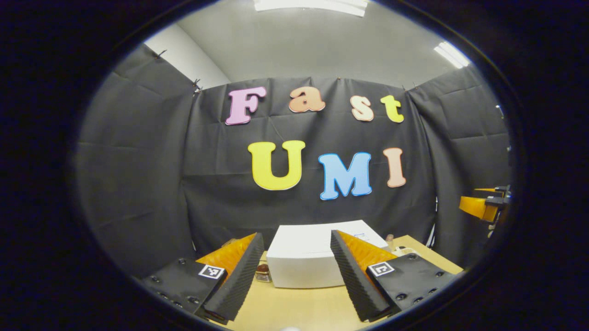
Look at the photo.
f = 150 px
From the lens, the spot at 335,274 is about 15.2 in away.
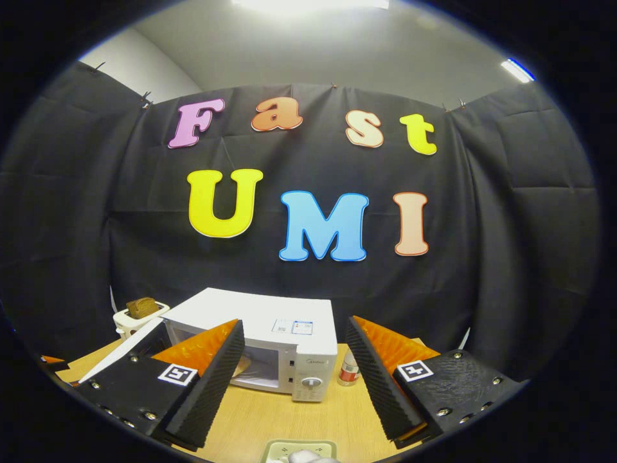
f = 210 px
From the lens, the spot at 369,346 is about 3.9 in away.
